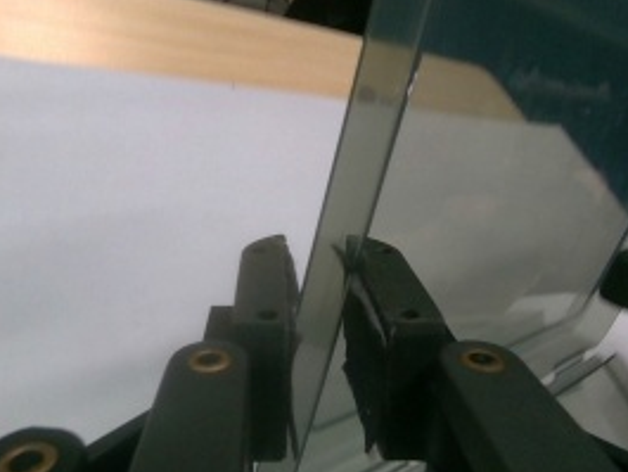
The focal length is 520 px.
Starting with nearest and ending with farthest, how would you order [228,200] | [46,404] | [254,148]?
1. [46,404]
2. [228,200]
3. [254,148]

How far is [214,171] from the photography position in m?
0.220

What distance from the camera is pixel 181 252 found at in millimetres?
187

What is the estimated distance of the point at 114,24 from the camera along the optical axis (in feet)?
0.894

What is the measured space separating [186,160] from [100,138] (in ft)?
0.117

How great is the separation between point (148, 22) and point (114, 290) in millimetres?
192

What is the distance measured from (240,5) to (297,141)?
1.707 meters

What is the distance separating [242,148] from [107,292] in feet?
0.340

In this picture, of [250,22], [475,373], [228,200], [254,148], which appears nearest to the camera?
[475,373]

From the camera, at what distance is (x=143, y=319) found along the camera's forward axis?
0.537 feet

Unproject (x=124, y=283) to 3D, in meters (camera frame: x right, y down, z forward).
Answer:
(-0.063, 0.016, 0.167)

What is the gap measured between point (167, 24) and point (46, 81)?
0.126m

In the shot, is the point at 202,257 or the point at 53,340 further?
the point at 202,257

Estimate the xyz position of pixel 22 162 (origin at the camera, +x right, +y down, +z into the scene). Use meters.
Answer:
(-0.100, -0.025, 0.169)

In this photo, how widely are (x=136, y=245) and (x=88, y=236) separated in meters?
0.016

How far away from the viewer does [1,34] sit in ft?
0.728

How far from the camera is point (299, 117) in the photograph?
0.282 m

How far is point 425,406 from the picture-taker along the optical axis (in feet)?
0.242

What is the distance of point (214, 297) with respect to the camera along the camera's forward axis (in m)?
0.185

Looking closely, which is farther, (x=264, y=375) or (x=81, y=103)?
(x=81, y=103)

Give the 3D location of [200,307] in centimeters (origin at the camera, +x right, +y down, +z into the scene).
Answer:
(-4.0, 2.5, 17.9)

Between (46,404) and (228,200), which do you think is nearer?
(46,404)

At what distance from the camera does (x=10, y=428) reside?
0.410 feet
